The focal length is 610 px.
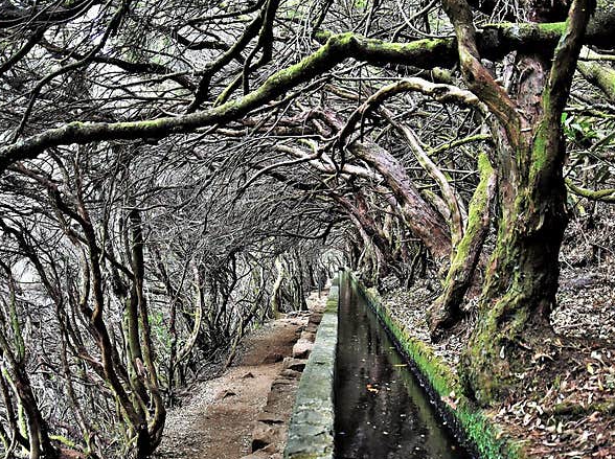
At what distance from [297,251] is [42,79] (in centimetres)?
3083

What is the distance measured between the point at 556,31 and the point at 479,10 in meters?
2.04

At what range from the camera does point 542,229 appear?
505 centimetres

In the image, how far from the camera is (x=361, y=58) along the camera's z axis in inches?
213

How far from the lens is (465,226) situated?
9.28 meters

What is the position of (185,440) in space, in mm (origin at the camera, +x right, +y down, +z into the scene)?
(-1752, 3043, 8723)

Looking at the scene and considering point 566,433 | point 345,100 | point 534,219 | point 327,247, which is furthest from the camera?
point 327,247

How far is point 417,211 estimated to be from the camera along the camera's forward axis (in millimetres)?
11128

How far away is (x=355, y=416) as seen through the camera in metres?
7.62

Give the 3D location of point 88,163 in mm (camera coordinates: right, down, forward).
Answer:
(-2317, -689, 6673)

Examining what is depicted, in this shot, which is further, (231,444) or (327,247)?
(327,247)

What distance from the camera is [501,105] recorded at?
5.19 metres

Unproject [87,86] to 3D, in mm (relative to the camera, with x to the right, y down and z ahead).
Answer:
(-2226, -1443, 6439)

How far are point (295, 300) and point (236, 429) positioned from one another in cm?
2307

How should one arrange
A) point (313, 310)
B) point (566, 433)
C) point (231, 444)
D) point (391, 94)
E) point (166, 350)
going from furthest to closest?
point (313, 310), point (166, 350), point (231, 444), point (391, 94), point (566, 433)

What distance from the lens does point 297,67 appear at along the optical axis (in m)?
5.01

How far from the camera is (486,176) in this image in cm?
923

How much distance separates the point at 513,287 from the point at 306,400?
2682mm

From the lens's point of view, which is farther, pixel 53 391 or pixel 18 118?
pixel 53 391

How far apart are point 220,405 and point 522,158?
7686mm

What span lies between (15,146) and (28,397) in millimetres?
3306

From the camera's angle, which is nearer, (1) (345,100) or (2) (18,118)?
(2) (18,118)

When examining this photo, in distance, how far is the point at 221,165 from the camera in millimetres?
10299
